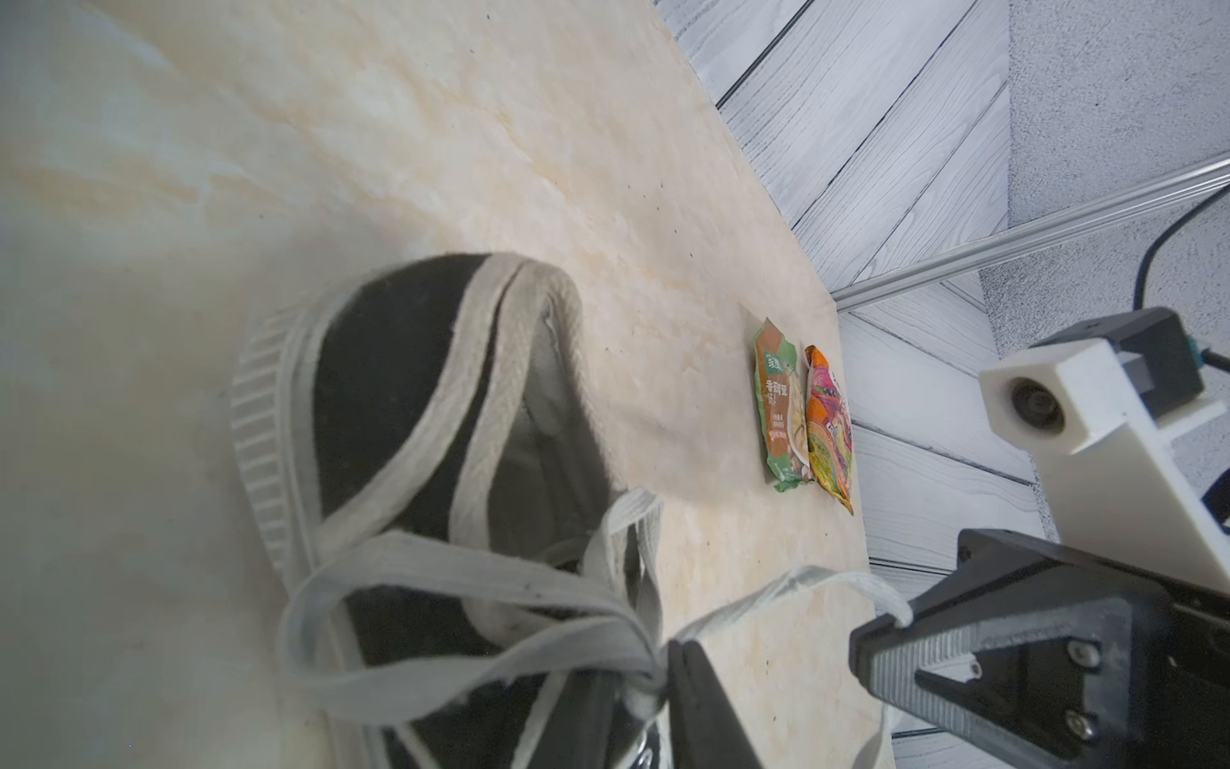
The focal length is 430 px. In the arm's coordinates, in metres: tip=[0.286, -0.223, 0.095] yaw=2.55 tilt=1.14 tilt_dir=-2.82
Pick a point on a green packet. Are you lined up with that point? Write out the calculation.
Green packet: pixel (779, 386)
Going straight down, the gripper lands at: (631, 651)
Offset right in the picture ≈ 0.301 m
Offset up in the picture ≈ 0.169 m
Picture right, in the arm's axes = (cos(yaw), sin(yaw)) = (cos(2.55), sin(2.55)) = (-0.830, 0.558)
Picture up, in the arm's axes = (-sin(yaw), cos(yaw)) = (-0.558, -0.830)
Move = offset right × picture right + offset up × picture up = 0.301 × (-0.830, 0.558) + 0.169 × (-0.558, -0.830) = (-0.344, 0.028) m
Target = tip + move = (0.286, -0.223) + (-0.344, 0.028) = (-0.058, -0.195) m
Distance to move = √((-0.344)² + 0.028²) = 0.345 m
Lined up (within 0.02 m)? 0.345 ≥ 0.02, so no
